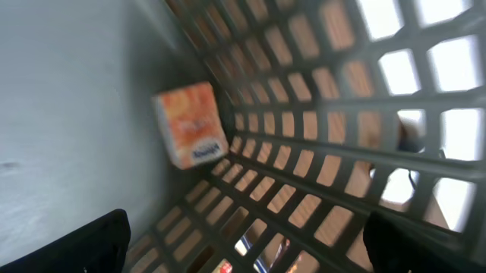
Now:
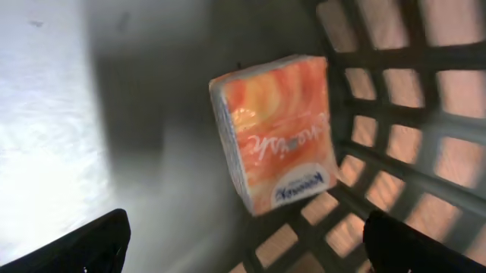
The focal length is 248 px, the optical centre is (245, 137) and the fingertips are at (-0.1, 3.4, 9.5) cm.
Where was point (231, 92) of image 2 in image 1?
[163, 99]
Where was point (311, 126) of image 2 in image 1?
[207, 116]
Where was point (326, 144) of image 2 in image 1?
[217, 126]
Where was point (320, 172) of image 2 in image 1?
[217, 143]
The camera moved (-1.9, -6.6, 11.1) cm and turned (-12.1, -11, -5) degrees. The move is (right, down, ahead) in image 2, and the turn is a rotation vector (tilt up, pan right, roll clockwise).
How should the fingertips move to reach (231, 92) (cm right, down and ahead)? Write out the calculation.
Same point in image 1: (163, 99)
Lens distortion: small
Corrected for the turn = (163, 99) rotated by (12.1, 11, 5) degrees = (216, 40)
Shift in y = 40 - 92 = -52 px
Pixels from centre = 40 - 137 = -97 px
Depth = (focal length * move down - pixels from centre * move ahead) / shift = (248 * (-6.6) - (-97) * 11.1) / (-52) = (-1636.8 - (-1076.7)) / (-52) = -560.1 / (-52) = 10.8 cm
Right of the camera = (x - centre x) * depth / focal length = (231 - 245) * 10.8 / 248 = -0.6 cm
Down from the camera = (y - centre y) * depth / focal length = (92 - 137) * 10.8 / 248 = -2.0 cm
Offset = (right, down, depth) - fingertips = (-0.6, -2.0, 10.8) - (-0.1, 3.4, 9.5) = (-0.5, -5.4, 1.3) cm
Would the fingertips close on that exact spot? no
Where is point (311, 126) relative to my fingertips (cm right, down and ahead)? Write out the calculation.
Same point in image 1: (207, 116)
Lens distortion: small
Corrected for the turn = (207, 116) rotated by (12.1, 11, 5) degrees = (259, 61)
Shift in y = 61 - 126 = -65 px
Pixels from centre = 61 - 137 = -76 px
Depth = (focal length * move down - pixels from centre * move ahead) / shift = (248 * (-6.6) - (-76) * 11.1) / (-65) = (-1636.8 - (-843.6)) / (-65) = -793.2 / (-65) = 12.2 cm
Right of the camera = (x - centre x) * depth / focal length = (311 - 245) * 12.2 / 248 = 3.2 cm
Down from the camera = (y - centre y) * depth / focal length = (126 - 137) * 12.2 / 248 = -0.5 cm
Offset = (right, down, depth) - fingertips = (3.2, -0.5, 12.2) - (-0.1, 3.4, 9.5) = (3.3, -3.9, 2.7) cm
Would the fingertips close on that exact spot? no
